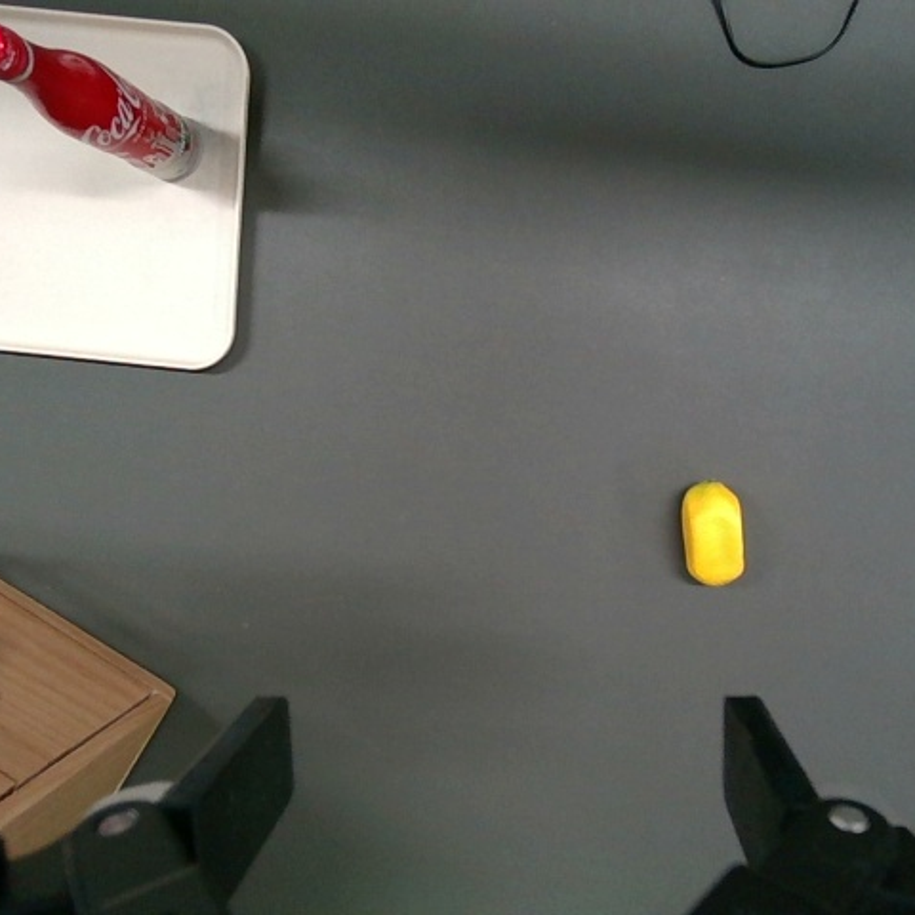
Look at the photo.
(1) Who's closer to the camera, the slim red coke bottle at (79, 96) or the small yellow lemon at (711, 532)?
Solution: That would be the slim red coke bottle.
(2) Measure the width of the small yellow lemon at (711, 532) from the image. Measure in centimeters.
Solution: 4.8 cm wide.
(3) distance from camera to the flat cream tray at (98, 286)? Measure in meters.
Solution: Close to 0.595 m.
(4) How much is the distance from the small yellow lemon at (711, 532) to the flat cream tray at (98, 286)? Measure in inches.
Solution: About 20.9 in.
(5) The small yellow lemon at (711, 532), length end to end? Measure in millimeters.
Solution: I'd put the small yellow lemon at (711, 532) at 82 mm.
